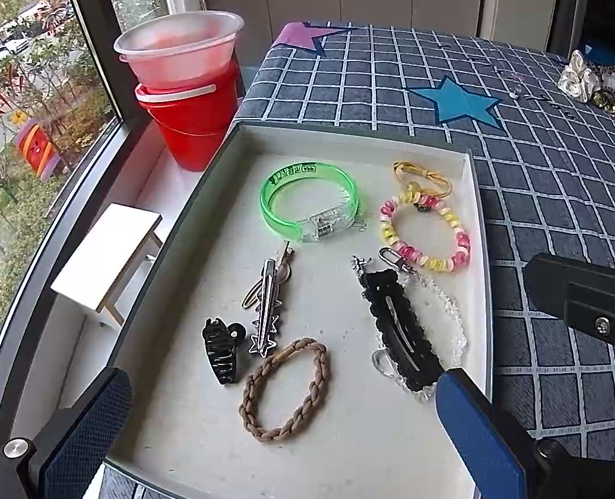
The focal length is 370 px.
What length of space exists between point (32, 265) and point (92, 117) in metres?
0.526

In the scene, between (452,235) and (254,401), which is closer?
(254,401)

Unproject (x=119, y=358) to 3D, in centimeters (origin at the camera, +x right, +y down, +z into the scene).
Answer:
(-11.0, 6.3, 18.8)

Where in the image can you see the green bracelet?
[310, 201]

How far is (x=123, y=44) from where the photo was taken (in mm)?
876

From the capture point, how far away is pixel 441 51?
50.7 cm

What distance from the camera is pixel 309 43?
53.2 cm

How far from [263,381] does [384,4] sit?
1.497 metres

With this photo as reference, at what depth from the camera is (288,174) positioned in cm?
30.4

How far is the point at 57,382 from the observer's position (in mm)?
728

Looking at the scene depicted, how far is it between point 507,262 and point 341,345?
14.7 cm

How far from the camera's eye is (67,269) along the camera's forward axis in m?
0.738

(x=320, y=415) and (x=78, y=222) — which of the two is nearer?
(x=320, y=415)

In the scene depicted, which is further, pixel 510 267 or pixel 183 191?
pixel 183 191

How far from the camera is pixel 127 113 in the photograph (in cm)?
112.7

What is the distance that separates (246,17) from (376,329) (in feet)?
4.909

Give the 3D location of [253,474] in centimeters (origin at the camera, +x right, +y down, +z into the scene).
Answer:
(-2.8, 12.3, 17.2)

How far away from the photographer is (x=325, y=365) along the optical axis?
20.8 centimetres
